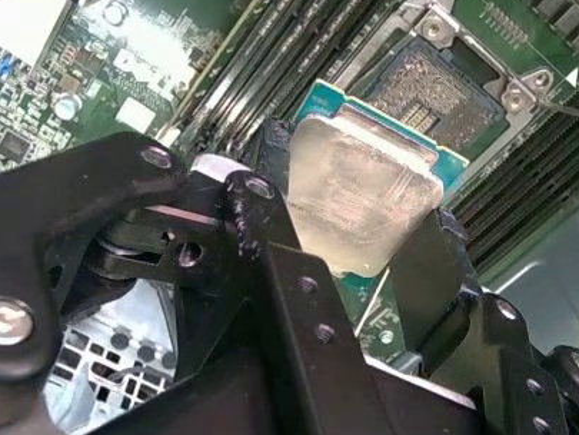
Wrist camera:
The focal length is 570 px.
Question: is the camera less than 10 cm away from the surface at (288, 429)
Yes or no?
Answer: Yes.

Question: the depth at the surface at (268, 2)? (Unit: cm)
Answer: Estimated at 21.3 cm.

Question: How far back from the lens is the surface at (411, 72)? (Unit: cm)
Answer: Estimated at 22.4 cm.

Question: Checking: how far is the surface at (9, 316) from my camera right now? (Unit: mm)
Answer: The camera is 63 mm from the surface at (9, 316).

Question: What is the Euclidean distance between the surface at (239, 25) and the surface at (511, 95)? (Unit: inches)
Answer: Just about 4.4 in.

